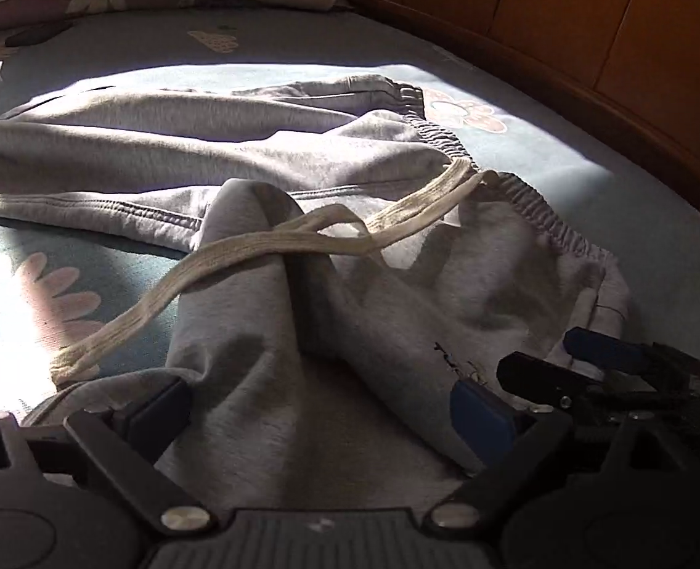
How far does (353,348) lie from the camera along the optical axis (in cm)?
20.3

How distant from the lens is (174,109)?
1.162 feet

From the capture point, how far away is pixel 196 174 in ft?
0.965

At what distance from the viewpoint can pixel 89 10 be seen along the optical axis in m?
0.671

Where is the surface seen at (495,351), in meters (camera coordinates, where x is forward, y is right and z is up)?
(0.251, 0.083, -0.038)

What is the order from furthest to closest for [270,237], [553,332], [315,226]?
[553,332], [315,226], [270,237]

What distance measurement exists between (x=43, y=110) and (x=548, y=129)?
25.79 inches

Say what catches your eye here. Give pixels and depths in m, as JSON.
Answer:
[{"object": "wooden headboard", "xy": [572, 13], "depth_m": 0.667}, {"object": "cream drawstring", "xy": [264, 241], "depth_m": 0.205}]

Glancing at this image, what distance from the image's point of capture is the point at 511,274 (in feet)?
0.941

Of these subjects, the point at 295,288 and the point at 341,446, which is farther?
the point at 295,288

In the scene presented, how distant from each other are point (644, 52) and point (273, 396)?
2.688ft

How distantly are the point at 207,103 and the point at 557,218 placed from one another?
0.316m

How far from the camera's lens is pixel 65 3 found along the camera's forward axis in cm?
62.5

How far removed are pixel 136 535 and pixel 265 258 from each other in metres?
0.157

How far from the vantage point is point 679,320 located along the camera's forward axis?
348mm

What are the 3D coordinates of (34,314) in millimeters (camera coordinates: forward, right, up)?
(200, -165, -17)

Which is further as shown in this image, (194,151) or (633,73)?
(633,73)

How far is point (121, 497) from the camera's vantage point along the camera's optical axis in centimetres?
6.3
